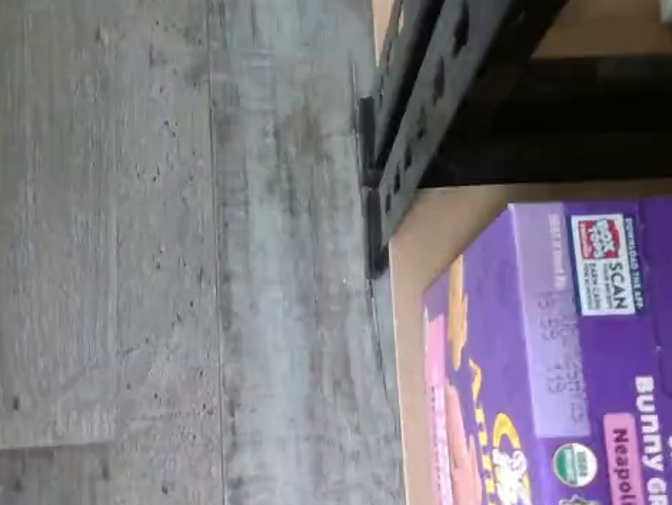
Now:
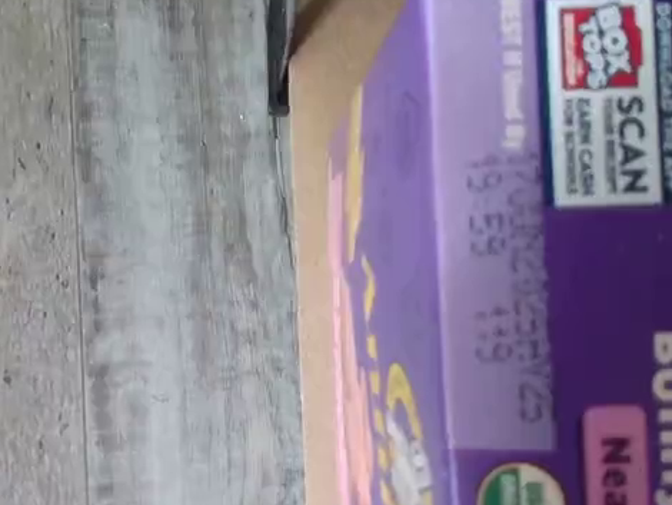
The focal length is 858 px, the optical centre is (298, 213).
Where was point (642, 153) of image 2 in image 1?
[623, 289]
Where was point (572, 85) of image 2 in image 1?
[586, 257]
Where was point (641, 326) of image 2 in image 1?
[628, 373]
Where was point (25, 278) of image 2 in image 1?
[179, 407]
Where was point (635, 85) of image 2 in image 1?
[617, 257]
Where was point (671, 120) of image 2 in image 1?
[636, 273]
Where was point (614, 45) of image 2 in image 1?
[605, 238]
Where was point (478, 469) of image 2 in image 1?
[552, 447]
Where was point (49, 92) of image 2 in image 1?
[200, 263]
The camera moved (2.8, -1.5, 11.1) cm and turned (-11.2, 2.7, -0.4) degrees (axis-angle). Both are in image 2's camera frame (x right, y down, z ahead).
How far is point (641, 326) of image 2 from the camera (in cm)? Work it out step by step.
Same point in image 1: (628, 373)
Lens distortion: small
With the camera's turn undone = (628, 373) rotated by (11.2, -2.7, 0.4) degrees = (577, 204)
Disparity in y = 204 − 326 = -122 px
Pixels from centre = 204 − 213 = -9 px
Depth = (focal length × move down − pixels from centre × move ahead) / disparity = (858 × (-1.5) − (-9) × 11.1) / (-122) = (-1287 − (-99.9)) / (-122) = -1187.1 / (-122) = 9.7 cm
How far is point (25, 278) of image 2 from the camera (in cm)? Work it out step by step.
Same point in image 1: (179, 407)
Lens distortion: small
With the camera's turn undone = (179, 407) rotated by (11.2, -2.7, 0.4) degrees = (140, 236)
Disparity in x = 140 − 25 = 115 px
Pixels from centre = 140 − 298 = -158 px
Depth = (focal length × move right − pixels from centre × move ahead) / disparity = (858 × 2.8 − (-158) × 11.1) / 115 = (2402.4 − (-1753.8)) / 115 = 4156.2 / 115 = 36.1 cm
